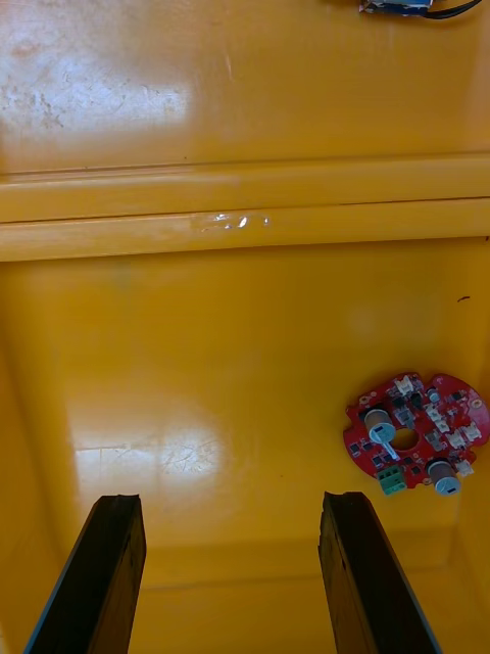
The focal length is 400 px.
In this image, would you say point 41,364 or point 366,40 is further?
point 41,364

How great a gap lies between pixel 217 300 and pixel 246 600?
238mm

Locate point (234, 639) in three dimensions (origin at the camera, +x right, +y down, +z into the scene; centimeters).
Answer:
(-0.1, 23.3, 28.8)

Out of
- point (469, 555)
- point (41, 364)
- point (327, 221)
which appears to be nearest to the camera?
point (327, 221)

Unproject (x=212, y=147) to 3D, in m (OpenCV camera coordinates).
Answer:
(-0.012, -0.090, 0.212)

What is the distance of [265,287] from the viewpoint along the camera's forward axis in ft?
0.777

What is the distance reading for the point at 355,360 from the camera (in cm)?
25.4

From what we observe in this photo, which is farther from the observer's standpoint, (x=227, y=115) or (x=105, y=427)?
(x=105, y=427)

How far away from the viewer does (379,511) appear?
29.7 cm

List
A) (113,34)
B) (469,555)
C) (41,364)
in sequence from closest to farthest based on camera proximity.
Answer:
(113,34)
(41,364)
(469,555)

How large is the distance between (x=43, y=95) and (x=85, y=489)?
247 mm

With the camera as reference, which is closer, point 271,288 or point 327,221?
point 327,221

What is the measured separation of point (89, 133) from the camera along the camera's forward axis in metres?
0.208

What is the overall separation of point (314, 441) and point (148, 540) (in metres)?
0.146

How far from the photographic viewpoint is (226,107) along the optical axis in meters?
0.206

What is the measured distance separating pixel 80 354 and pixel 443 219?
209mm

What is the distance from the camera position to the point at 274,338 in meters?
0.247

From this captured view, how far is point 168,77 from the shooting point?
0.201 metres

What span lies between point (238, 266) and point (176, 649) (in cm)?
27.6

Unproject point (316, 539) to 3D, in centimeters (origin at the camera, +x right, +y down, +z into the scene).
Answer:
(6.2, 16.8, 30.2)

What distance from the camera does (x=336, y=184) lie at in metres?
0.160

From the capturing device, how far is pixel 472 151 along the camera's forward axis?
0.706 feet

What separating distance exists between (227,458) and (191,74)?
9.14 inches
